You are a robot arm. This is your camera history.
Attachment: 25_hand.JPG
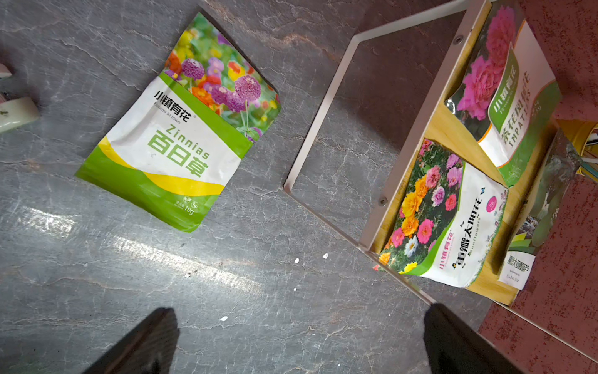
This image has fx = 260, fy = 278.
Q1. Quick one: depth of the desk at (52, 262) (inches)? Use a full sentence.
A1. The distance from the camera to the desk at (52, 262) comes out to 9.7 in.

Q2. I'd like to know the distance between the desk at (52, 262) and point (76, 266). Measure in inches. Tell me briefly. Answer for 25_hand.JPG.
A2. Straight-line distance, the desk at (52, 262) to point (76, 266): 0.7 in.

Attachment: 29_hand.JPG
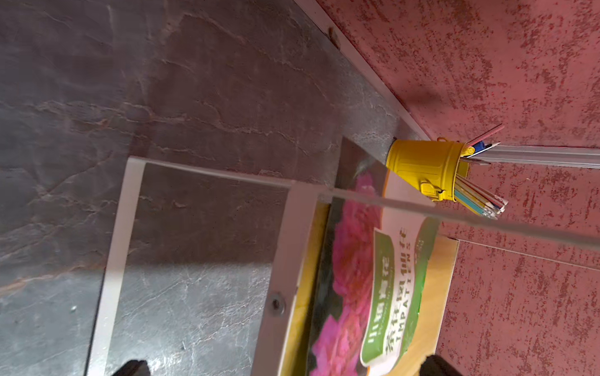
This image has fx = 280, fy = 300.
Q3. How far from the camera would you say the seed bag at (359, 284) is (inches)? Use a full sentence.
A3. The seed bag at (359, 284) has a depth from the camera of 4.5 in.

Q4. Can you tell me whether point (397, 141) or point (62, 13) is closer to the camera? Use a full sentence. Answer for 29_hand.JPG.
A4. Between point (397, 141) and point (62, 13), the lens is nearest to point (62, 13).

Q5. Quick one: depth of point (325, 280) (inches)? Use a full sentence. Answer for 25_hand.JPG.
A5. The distance from the camera to point (325, 280) comes out to 16.1 in.

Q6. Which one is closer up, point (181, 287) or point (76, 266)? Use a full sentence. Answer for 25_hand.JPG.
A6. Between point (181, 287) and point (76, 266), the one more in the foreground is point (76, 266).

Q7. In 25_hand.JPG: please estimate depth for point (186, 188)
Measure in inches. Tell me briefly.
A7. The distance from the camera to point (186, 188) is 10.8 in.

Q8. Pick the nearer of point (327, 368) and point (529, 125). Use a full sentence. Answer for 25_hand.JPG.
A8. Comparing point (327, 368) and point (529, 125), the smaller distance from the camera belongs to point (529, 125).

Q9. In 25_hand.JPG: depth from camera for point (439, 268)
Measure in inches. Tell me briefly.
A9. Point (439, 268) sits 9.1 in from the camera.

